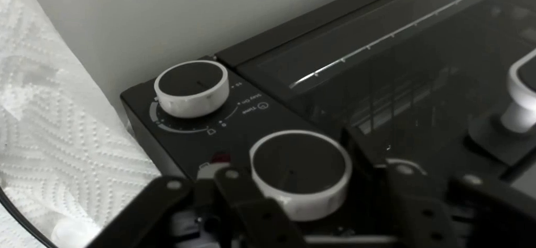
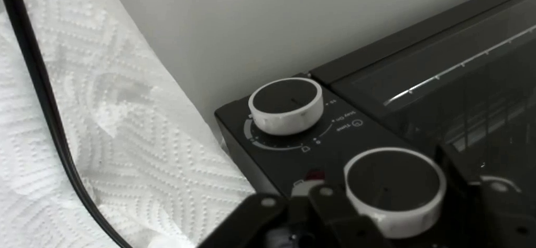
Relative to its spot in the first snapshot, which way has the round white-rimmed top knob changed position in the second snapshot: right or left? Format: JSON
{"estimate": "right"}
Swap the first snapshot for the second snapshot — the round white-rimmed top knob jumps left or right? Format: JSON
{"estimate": "right"}
